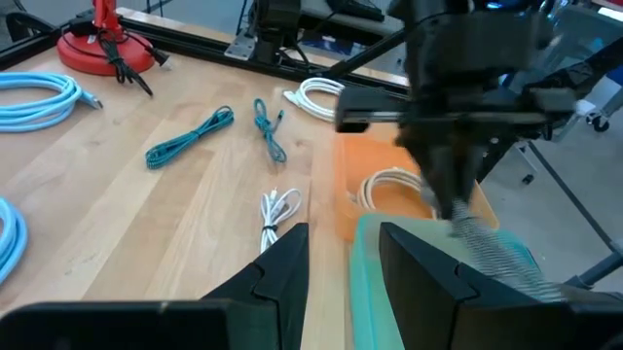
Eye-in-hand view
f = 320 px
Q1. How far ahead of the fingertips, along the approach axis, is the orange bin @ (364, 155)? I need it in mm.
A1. 423 millimetres

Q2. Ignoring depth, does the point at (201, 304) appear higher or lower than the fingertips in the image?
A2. lower

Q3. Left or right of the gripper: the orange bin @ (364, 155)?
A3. right

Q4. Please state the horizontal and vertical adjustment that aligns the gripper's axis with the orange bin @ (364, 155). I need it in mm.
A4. right by 74 millimetres and down by 91 millimetres

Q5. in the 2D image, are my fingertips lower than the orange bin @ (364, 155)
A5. yes

